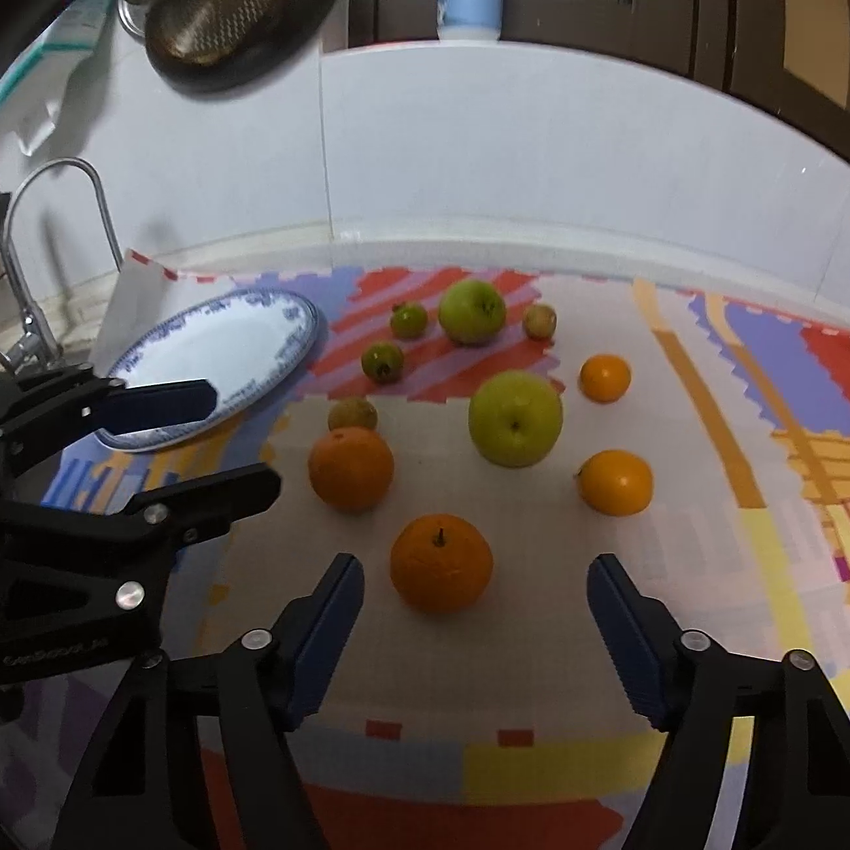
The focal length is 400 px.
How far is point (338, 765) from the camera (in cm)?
11.0
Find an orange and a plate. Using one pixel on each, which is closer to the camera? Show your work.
Orange: pixel (442, 561), depth ~ 14.2 cm
Plate: pixel (242, 340), depth ~ 29.4 cm
Comparison: 14.2 < 29.4
Answer: orange
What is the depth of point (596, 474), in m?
0.187
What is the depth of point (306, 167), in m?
0.297
